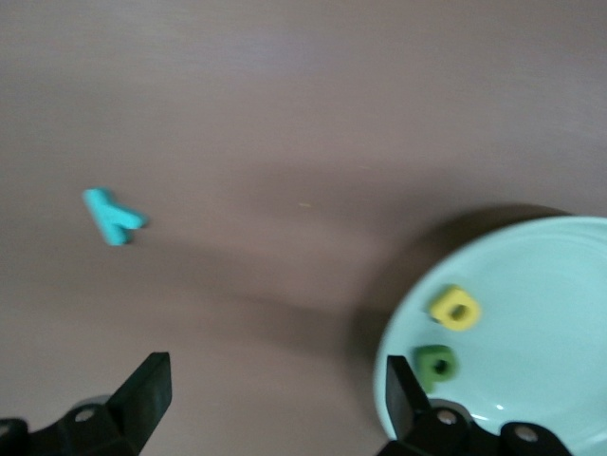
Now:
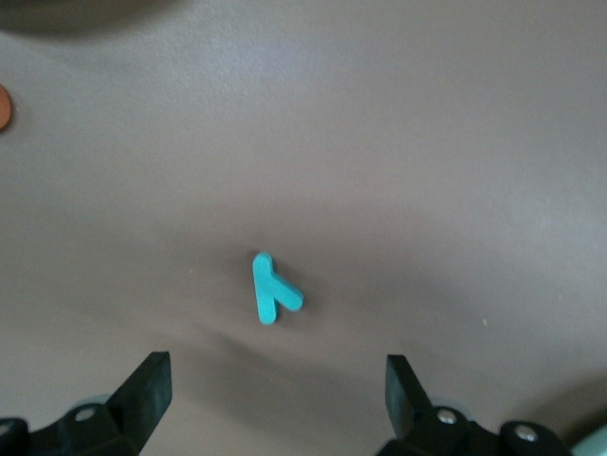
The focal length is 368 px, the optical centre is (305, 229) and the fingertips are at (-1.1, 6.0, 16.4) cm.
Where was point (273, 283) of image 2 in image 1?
[108, 210]
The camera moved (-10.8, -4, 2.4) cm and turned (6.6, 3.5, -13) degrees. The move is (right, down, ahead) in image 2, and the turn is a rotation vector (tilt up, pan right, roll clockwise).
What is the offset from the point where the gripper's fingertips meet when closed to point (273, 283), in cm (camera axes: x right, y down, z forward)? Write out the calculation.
Same point in image 1: (108, 210)
Lens distortion: small
Without the rotation = (108, 210) rotated by (-6.6, -3.5, 13) degrees = (85, 204)
Parallax in x = 85 − 273 = -188 px
Pixels from centre = 85 − 305 = -220 px
Depth = (focal length × move right − pixels from centre × move ahead) ÷ parallax = (368 × (-10.8) − (-220) × 2.4) ÷ (-188) = (-3974.4 − (-528)) ÷ (-188) = -3446.4 ÷ (-188) = 18.3 cm
Right of the camera = (x − centre x) × depth ÷ focal length = (273 − 305) × 18.3 ÷ 368 = -1.6 cm
Down from the camera = (y − centre y) × depth ÷ focal length = (283 − 229) × 18.3 ÷ 368 = 2.7 cm
From the fingertips = (right, down, depth) − fingertips = (-1.6, 2.7, 18.3) − (-1.1, 6.0, 16.4) = (-0.5, -3.3, 1.9) cm
Would the fingertips close on that exact spot? no
